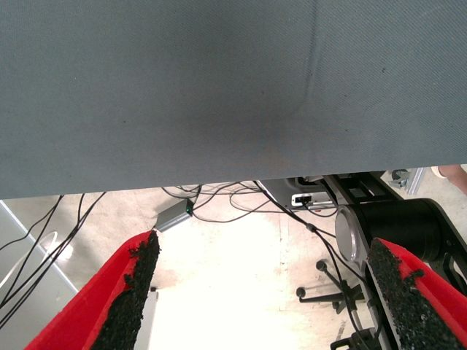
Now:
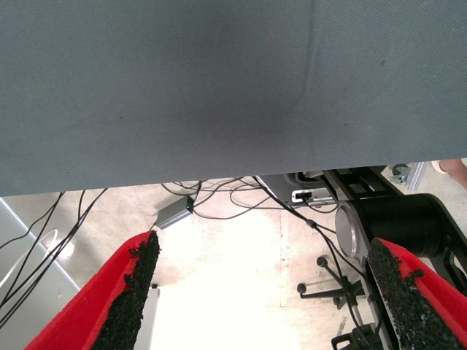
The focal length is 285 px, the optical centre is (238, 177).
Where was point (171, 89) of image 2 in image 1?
[174, 94]
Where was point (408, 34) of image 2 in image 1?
[408, 42]
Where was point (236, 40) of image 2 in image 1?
[239, 47]
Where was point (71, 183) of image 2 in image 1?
[74, 186]
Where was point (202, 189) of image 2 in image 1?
[202, 192]
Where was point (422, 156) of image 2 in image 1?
[423, 161]
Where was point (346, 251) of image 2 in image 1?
[345, 255]
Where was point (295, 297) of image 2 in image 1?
[294, 301]
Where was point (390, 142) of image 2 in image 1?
[390, 148]
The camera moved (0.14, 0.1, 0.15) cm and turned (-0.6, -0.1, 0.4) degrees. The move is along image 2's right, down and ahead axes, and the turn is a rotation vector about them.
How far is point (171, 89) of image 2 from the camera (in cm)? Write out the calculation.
Match in image 1: (174, 94)
Lens distortion: small
Without the rotation = (174, 94) rotated by (0.6, 0.1, -0.4) degrees = (174, 91)
Parallax in x = 174 - 171 = 3 px, too small to triangulate
Estimated depth ~ 18.1 cm
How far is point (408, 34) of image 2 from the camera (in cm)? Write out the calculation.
Match in image 1: (408, 42)
Lens distortion: small
Without the rotation = (408, 42) rotated by (0.6, 0.1, -0.4) degrees = (409, 37)
Parallax in y = 37 - 34 = 3 px, too small to triangulate
Estimated depth ~ 16.6 cm
